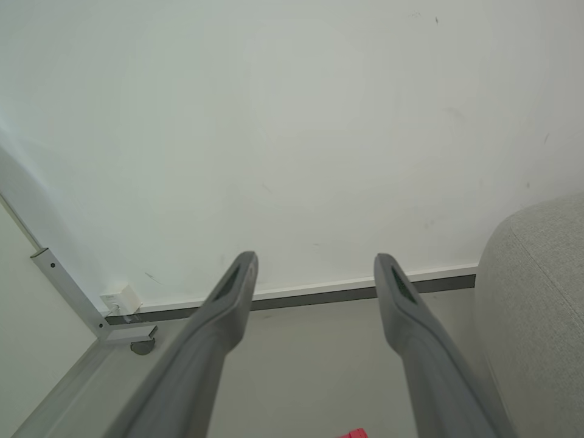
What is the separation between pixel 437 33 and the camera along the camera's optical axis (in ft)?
1.654

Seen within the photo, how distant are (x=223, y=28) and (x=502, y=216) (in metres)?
0.685

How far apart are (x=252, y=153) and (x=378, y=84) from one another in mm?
298

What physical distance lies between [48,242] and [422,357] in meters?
1.209

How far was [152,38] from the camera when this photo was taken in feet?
2.043

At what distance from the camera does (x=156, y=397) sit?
58mm

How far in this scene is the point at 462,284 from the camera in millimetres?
704

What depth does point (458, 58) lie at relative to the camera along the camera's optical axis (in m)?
0.511

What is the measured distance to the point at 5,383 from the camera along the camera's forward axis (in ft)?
2.174

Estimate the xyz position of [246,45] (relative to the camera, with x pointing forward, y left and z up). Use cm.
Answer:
(58.8, 8.5, 32.5)

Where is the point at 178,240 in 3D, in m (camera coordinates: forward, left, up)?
(0.849, 0.316, -0.062)

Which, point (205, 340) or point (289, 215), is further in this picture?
point (289, 215)

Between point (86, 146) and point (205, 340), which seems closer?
point (205, 340)

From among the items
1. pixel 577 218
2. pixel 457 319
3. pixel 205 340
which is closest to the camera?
pixel 205 340

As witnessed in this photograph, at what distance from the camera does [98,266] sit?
974 mm

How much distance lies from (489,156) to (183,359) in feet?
2.206

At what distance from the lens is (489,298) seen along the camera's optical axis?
0.383 metres

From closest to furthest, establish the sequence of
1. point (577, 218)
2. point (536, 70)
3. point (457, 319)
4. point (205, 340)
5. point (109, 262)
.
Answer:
point (205, 340) < point (577, 218) < point (536, 70) < point (457, 319) < point (109, 262)

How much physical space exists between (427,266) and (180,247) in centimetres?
67.1

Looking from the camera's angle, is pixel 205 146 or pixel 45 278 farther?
pixel 45 278

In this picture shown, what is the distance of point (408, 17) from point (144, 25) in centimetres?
49.5

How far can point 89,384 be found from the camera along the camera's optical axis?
847 millimetres

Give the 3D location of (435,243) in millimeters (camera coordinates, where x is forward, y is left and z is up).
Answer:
(679, -343, -58)
